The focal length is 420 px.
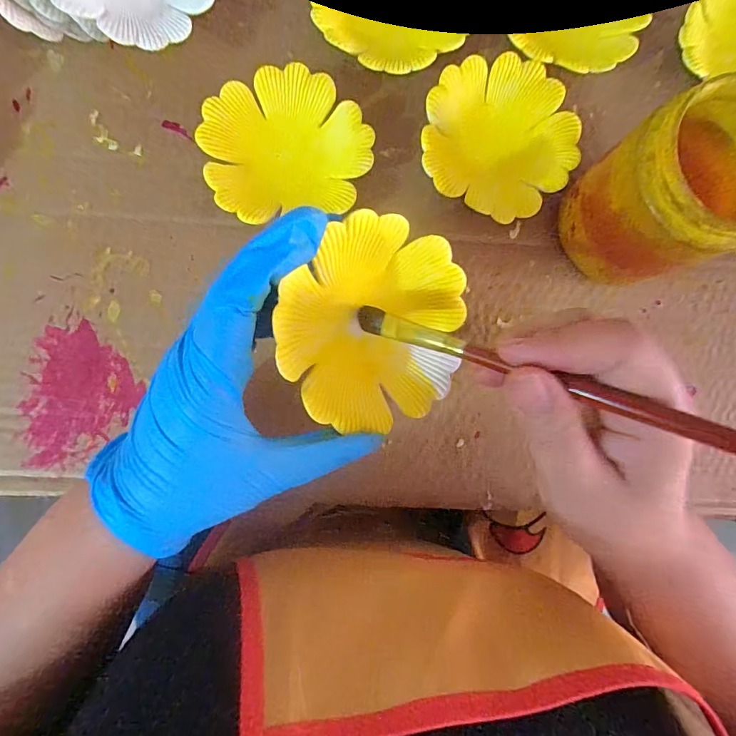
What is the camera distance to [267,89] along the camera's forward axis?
0.863 feet

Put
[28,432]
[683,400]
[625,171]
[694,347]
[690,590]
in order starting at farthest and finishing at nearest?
1. [694,347]
2. [28,432]
3. [625,171]
4. [690,590]
5. [683,400]

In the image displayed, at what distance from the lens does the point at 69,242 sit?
10.63 inches

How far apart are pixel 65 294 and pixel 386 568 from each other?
0.256 meters

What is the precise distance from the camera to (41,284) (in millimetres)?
265

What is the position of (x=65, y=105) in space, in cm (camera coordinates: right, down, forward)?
(-19.6, -17.1, 27.4)

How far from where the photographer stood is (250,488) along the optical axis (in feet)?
0.598

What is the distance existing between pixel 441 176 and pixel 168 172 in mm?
178

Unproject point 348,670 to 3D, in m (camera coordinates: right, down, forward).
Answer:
(-0.007, 0.113, 0.158)

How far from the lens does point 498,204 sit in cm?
26.9

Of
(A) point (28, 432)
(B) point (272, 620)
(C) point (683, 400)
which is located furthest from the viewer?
(A) point (28, 432)

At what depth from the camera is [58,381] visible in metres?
0.265

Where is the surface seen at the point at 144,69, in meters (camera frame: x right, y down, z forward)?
(-0.145, -0.193, 0.273)

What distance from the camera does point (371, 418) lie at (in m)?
0.204

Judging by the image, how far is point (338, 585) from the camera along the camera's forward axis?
0.651 feet

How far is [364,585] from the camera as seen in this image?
0.200 metres

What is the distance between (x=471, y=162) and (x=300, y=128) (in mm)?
113

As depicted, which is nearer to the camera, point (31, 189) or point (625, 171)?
point (625, 171)

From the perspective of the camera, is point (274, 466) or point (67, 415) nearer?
point (274, 466)

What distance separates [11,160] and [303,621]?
0.326 m

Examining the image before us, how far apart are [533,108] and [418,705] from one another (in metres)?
0.329

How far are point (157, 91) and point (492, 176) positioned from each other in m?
0.225

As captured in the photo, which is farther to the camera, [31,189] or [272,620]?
[31,189]
